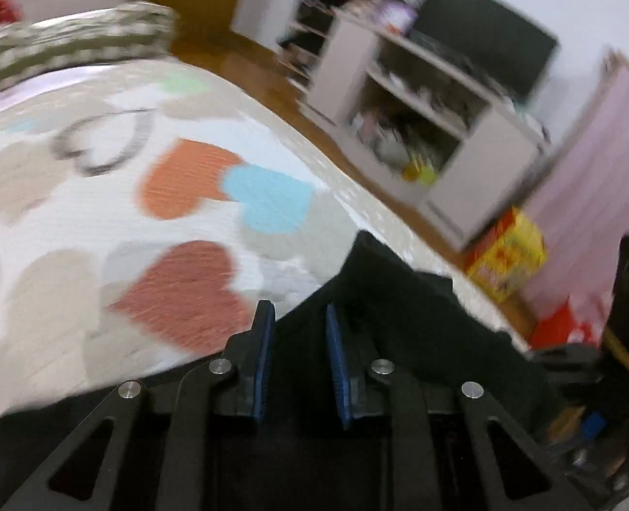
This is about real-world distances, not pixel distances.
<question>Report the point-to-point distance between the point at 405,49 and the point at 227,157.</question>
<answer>55.7in.</answer>
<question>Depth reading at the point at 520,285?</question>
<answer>43.2in.</answer>
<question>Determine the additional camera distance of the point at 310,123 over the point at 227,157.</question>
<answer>52.6in.</answer>
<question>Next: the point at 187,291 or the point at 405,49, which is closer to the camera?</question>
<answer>The point at 187,291.</answer>
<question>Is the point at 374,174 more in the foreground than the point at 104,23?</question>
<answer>No.</answer>
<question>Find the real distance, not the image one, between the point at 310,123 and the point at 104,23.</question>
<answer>55.5in.</answer>
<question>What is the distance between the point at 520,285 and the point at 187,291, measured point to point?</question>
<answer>53.6in.</answer>
